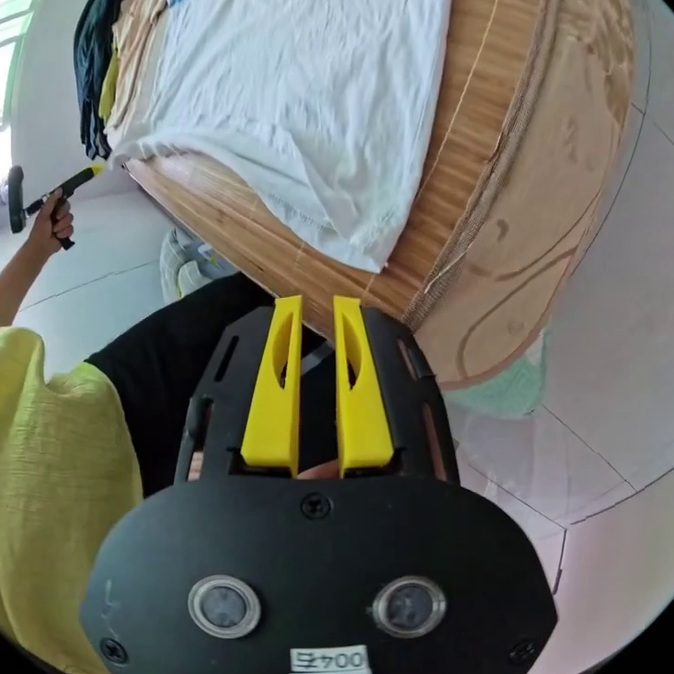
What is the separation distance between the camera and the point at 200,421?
0.067 meters

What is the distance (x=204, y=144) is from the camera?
226mm

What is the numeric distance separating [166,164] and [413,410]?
1.512ft

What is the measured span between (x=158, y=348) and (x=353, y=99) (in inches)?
14.09

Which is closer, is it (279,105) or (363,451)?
(363,451)

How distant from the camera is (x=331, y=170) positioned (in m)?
0.171

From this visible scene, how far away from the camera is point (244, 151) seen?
20.7 cm

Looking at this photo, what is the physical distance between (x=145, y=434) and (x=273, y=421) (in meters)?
0.277

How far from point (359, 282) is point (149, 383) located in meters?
0.278

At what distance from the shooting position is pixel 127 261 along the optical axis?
40.35 inches

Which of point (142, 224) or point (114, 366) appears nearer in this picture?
point (114, 366)

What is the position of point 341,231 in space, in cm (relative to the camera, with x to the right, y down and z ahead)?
(0.4, -7.6, 17.4)

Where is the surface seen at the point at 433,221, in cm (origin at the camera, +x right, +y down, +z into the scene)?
(6.7, -7.8, 15.7)

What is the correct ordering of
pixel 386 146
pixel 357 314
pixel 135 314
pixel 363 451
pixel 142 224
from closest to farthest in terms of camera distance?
pixel 363 451
pixel 357 314
pixel 386 146
pixel 135 314
pixel 142 224

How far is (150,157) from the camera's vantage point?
305 mm

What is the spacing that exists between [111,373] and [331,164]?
0.337 metres

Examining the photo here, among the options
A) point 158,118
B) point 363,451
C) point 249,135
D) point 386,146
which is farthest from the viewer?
point 158,118

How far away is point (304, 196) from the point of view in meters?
0.188

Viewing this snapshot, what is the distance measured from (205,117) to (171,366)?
1.103 ft

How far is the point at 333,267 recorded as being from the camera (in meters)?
0.201

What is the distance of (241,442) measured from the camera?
0.063m

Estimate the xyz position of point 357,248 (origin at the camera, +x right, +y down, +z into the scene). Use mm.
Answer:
(15, -63, 176)

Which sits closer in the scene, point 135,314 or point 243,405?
point 243,405
